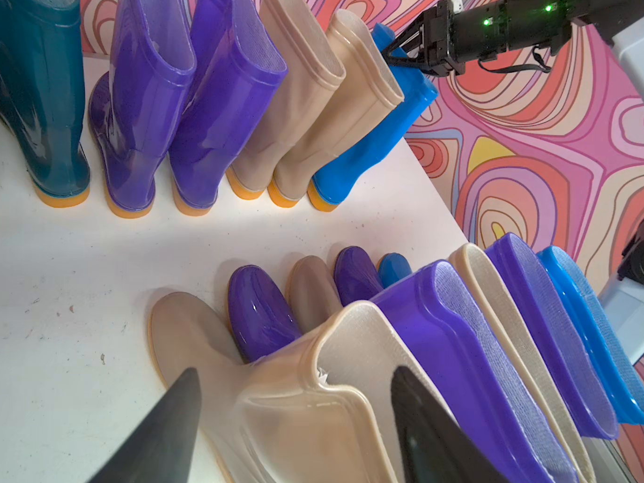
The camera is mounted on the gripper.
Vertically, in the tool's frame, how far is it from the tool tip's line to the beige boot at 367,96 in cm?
2.7 up
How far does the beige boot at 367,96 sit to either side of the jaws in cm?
9.0 to the right
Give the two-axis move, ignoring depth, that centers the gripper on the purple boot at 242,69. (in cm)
4.6 to the left, then 6.5 up
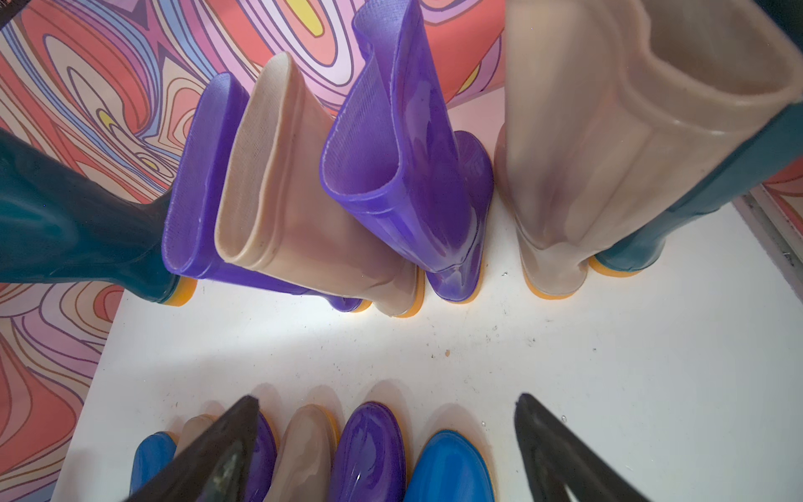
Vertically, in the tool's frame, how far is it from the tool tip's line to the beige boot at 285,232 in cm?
2.0 up
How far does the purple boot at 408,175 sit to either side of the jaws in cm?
0.8 to the right
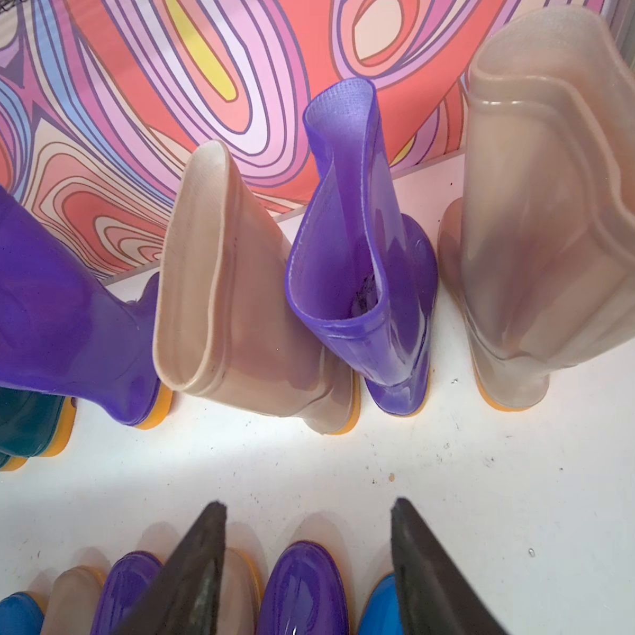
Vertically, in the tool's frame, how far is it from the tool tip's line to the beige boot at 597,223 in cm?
5.5 up
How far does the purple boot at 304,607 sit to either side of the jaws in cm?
0.6 to the left
